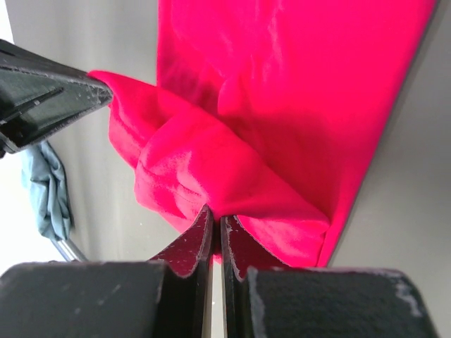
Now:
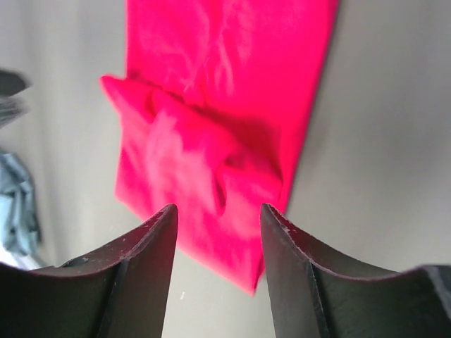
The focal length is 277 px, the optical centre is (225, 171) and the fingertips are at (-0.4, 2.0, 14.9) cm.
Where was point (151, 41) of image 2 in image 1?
[187, 25]
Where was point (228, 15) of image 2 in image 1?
out of view
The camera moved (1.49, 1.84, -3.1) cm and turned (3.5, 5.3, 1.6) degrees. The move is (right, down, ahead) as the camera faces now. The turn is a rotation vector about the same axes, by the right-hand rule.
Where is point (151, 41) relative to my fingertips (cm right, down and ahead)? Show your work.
Same point in image 1: (187, 25)
Lens distortion: small
Without the rotation = (187, 25) rotated by (-3.5, -5.3, -1.6) degrees = (158, 45)
Disparity in x = 158 - 151 = 7 px, too small to triangulate
Depth by eye ~ 25.8 cm
Right of the camera ~ -7.0 cm
Down from the camera ~ -12.3 cm
From the fingertips = (right, down, depth) - fingertips = (-7.0, -12.3, 25.8) - (-0.4, 2.0, 14.9) = (-6.6, -14.3, 10.9) cm
Between the fingers? no
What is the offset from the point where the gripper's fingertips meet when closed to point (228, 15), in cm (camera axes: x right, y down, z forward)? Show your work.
Same point in image 1: out of view, so can't triangulate
Depth by eye ~ 20.8 cm
Right of the camera ~ 0.2 cm
Down from the camera ~ -11.9 cm
From the fingertips = (right, down, depth) - fingertips = (0.2, -11.9, 20.8) - (-0.4, 2.0, 14.9) = (0.6, -13.9, 5.9) cm
Between the fingers? no
